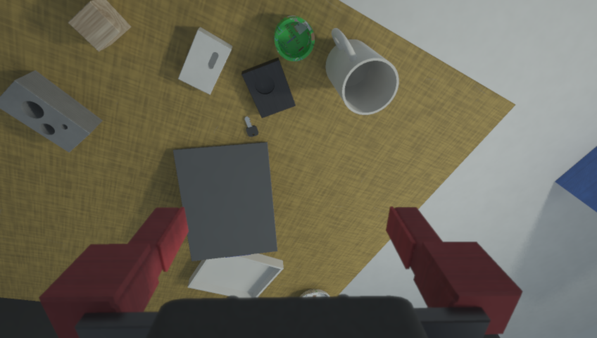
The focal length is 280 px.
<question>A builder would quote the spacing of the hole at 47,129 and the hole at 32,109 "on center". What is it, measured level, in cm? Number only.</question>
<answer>3.1</answer>
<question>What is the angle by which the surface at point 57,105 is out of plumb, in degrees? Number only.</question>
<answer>1</answer>
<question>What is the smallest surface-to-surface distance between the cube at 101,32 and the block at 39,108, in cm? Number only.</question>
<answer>11.2</answer>
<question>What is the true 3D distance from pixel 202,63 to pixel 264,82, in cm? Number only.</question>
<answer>9.4</answer>
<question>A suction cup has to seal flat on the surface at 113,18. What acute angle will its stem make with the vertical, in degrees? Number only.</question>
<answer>90</answer>
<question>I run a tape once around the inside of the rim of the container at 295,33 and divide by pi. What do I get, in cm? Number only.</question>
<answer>4.8</answer>
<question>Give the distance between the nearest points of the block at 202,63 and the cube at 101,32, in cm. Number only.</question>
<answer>7.8</answer>
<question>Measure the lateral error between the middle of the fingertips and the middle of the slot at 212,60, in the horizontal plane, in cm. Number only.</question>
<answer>7.8</answer>
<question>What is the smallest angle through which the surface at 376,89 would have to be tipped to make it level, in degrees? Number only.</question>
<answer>90</answer>
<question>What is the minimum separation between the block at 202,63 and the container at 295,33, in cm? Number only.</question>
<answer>6.2</answer>
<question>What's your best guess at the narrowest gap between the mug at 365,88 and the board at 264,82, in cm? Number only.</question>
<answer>6.5</answer>
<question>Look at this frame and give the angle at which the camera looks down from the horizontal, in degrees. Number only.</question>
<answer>53</answer>
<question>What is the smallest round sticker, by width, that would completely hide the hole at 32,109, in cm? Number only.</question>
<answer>2.6</answer>
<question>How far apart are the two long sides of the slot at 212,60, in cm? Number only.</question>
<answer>0.9</answer>
